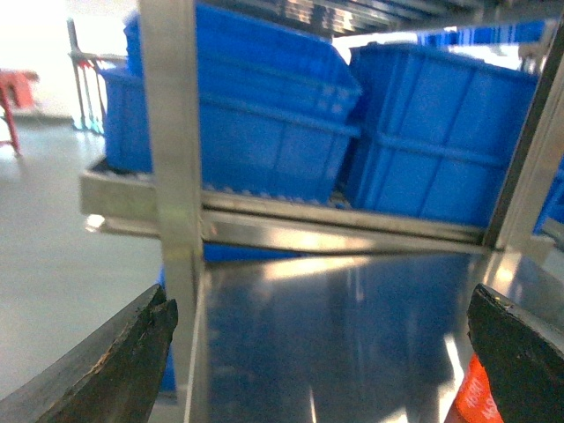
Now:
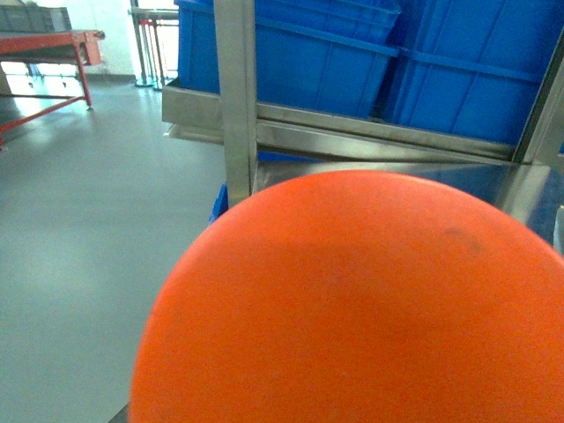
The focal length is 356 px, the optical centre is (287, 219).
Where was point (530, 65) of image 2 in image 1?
[495, 149]
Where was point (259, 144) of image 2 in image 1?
[205, 240]
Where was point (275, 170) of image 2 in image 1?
[225, 278]
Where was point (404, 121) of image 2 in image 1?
[371, 204]
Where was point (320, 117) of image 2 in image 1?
[277, 205]
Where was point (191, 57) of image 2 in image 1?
[121, 135]
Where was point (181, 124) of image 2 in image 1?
[107, 215]
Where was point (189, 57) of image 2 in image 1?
[119, 135]
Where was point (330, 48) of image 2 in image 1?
[286, 127]
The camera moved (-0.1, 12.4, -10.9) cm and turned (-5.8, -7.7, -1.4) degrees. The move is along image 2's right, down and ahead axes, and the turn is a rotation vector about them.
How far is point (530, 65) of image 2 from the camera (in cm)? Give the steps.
Match in image 1: (495, 149)
Lens distortion: small
With the camera's turn undone = (495, 149) rotated by (5.8, 7.7, 1.4) degrees = (574, 108)
Parallax in x = 574 − 530 = 44 px
Pixels from centre = 574 − 287 = 287 px
Depth = (focal length × move right − pixels from centre × move ahead) ÷ parallax = (356 × (-0.1) − 287 × (-10.9)) ÷ 44 = (-35.6 − (-3128.3)) ÷ 44 = 3092.7 ÷ 44 = 70.3 cm
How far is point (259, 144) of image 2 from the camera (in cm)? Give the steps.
Match in image 1: (205, 240)
Lens distortion: small
With the camera's turn undone = (205, 240) rotated by (5.8, 7.7, 1.4) degrees = (254, 202)
Parallax in y = 202 − 144 = 58 px
Pixels from centre = 202 − 219 = -17 px
Depth = (focal length × move down − pixels from centre × move ahead) ÷ parallax = (356 × 12.4 − (-17) × (-10.9)) ÷ 58 = (4414.4 − 185.3) ÷ 58 = 4229.1 ÷ 58 = 72.9 cm
